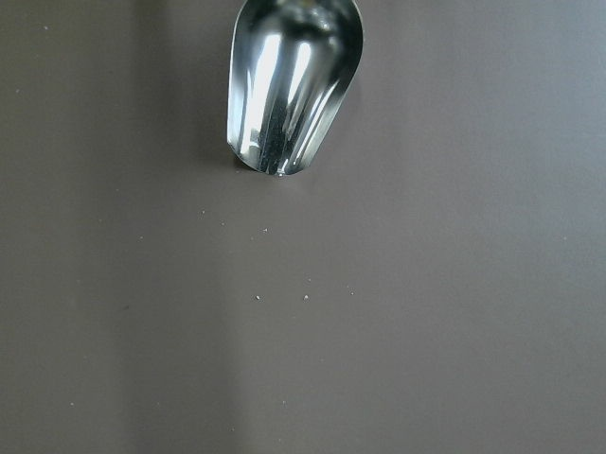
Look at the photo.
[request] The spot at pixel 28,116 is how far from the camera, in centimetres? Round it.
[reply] Maybe 36 cm.
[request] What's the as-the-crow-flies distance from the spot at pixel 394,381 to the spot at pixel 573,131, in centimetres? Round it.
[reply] ~26 cm
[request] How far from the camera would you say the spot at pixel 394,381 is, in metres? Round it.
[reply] About 0.36 m from the camera.
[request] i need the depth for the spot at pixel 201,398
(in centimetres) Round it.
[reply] It's roughly 36 cm from the lens.
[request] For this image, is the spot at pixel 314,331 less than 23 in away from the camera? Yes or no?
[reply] yes
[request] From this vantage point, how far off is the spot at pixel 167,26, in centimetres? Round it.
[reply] Depth: 36 cm.
